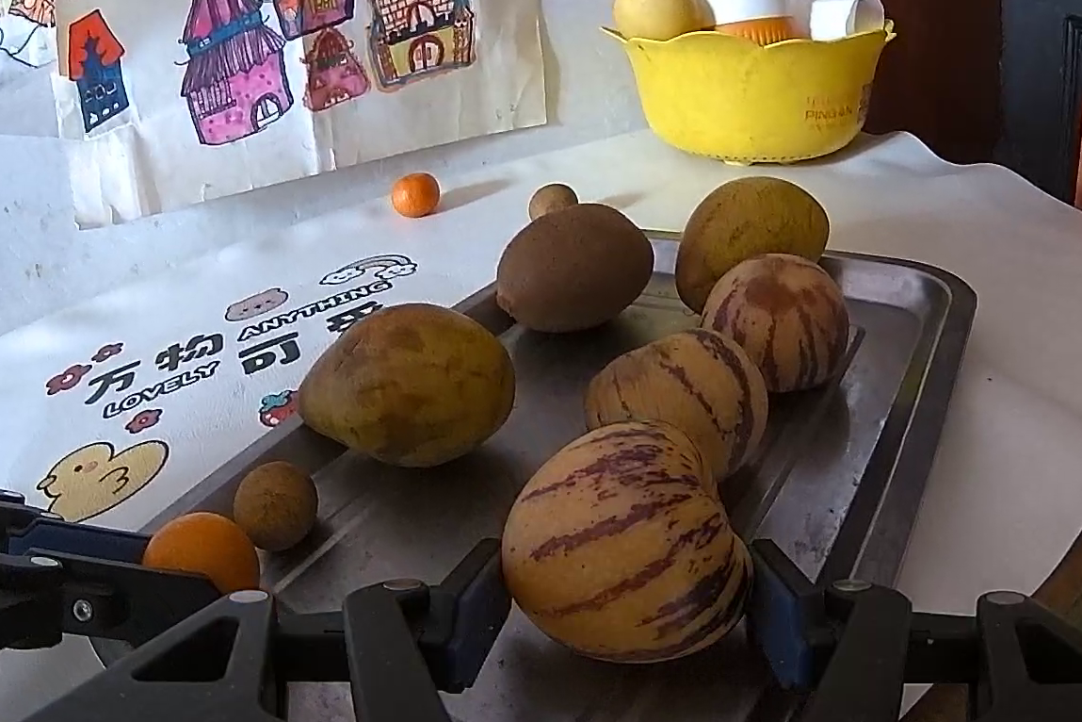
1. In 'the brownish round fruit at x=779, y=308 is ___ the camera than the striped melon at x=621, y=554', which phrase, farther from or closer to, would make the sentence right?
farther from
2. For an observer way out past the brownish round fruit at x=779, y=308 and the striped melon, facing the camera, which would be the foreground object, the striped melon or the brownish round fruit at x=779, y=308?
the brownish round fruit
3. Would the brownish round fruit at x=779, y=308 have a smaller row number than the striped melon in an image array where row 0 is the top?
yes
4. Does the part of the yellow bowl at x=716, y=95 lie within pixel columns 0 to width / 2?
no
